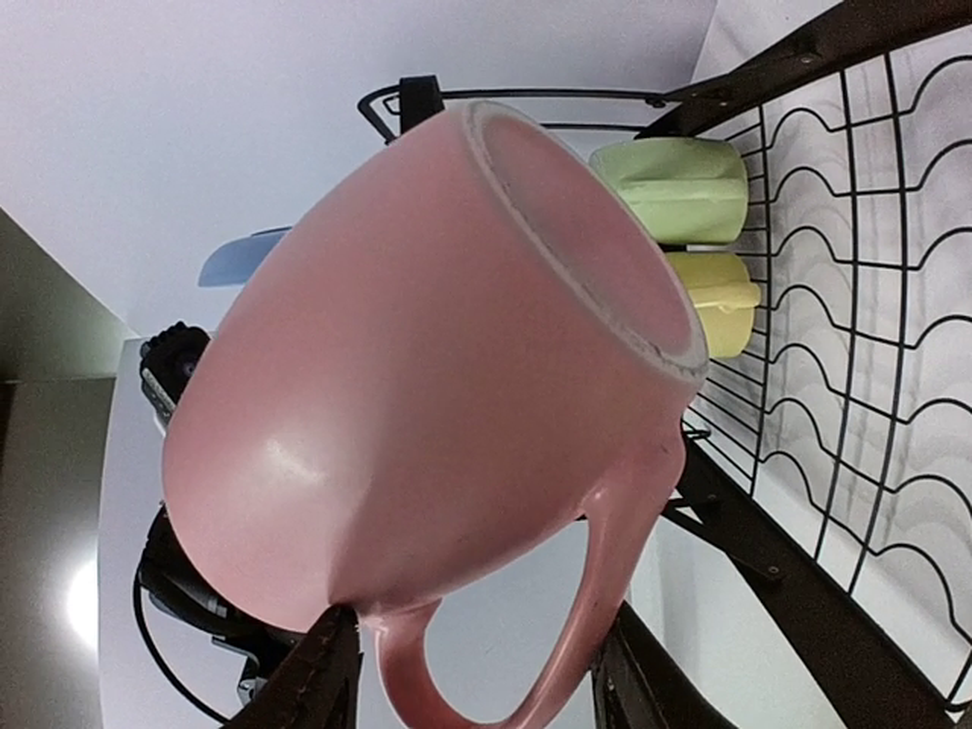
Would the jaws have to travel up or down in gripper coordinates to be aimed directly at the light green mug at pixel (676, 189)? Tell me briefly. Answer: Go up.
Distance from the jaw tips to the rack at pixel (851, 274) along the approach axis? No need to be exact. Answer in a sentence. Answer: The forward offset of the rack from the gripper's fingertips along the approach axis is 158 millimeters.
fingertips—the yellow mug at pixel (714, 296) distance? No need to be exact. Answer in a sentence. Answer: The yellow mug at pixel (714, 296) lies roughly 283 millimeters from the fingertips.
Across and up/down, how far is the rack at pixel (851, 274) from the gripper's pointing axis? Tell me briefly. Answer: The gripper should go 200 millimeters right and 32 millimeters up.
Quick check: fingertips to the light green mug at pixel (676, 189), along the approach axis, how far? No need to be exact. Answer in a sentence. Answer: The light green mug at pixel (676, 189) lies ahead of the gripper tips, along the gripper axis, by 253 millimeters.
